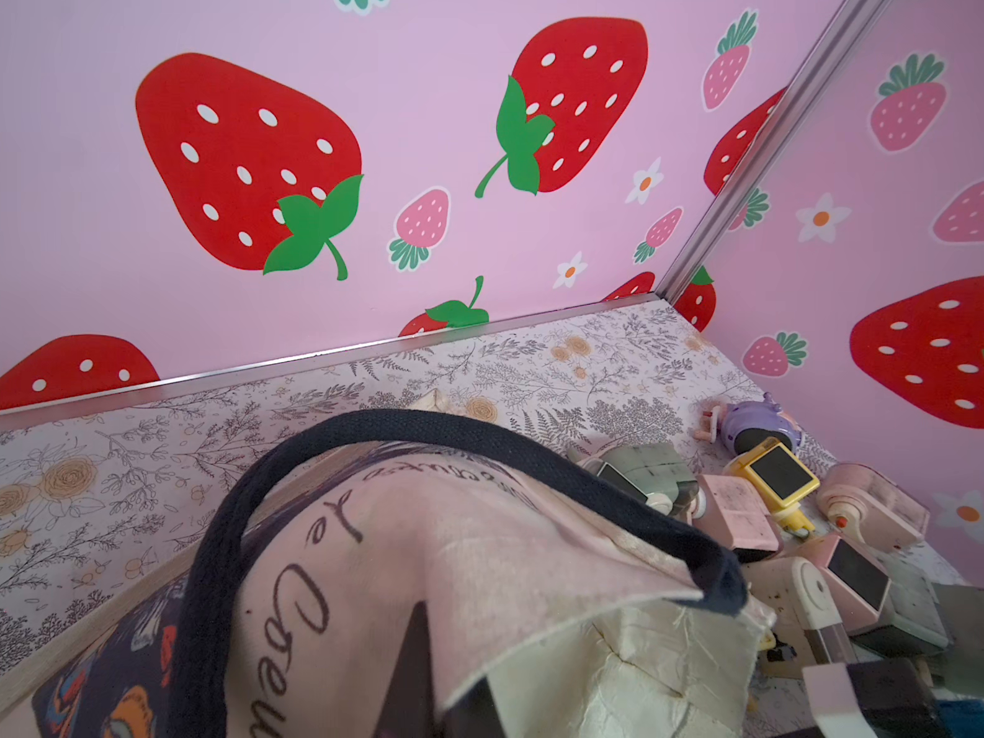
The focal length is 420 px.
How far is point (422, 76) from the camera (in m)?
0.363
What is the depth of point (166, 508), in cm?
36.2
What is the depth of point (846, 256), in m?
0.565
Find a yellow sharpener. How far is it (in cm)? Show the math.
Location: (770, 467)
Endpoints: (765, 503), (803, 465)
Apparent size = sqrt((803 - 765)**2 + (503 - 465)**2) = 54 px
Actual size ~ 5.3 cm
Depth = focal length * actual size / apparent size = 420 * 5.3 / 54 = 41.2 cm
